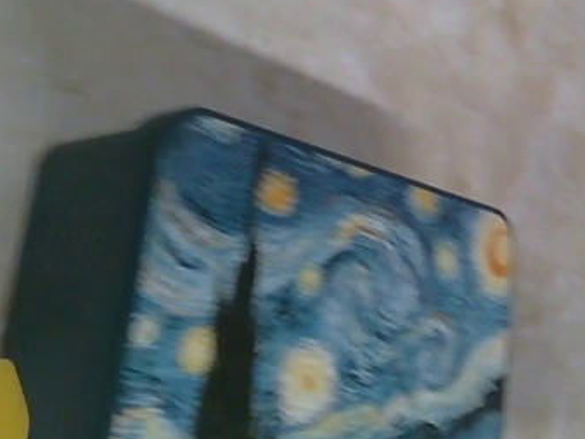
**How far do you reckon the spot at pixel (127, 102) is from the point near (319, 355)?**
11.3 cm

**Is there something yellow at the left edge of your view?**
Yes, a bit of something yellow shows at the lower left edge.

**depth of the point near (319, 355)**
20.4 cm

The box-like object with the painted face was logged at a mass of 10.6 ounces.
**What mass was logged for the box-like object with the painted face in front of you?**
10.6 ounces

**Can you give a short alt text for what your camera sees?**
A dark box-like object with a swirling starry night painting on its face, against a pale mottled surface.

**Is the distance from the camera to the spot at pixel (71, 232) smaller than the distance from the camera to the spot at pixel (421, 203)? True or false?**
true

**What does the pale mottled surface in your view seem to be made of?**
Stone or stone-look tile

